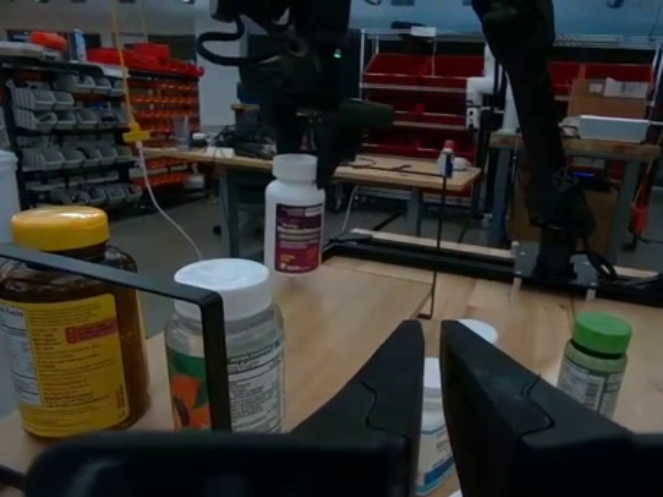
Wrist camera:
Query: hmm, the pinkish label at 295,214... left of my hand or right?
Result: left
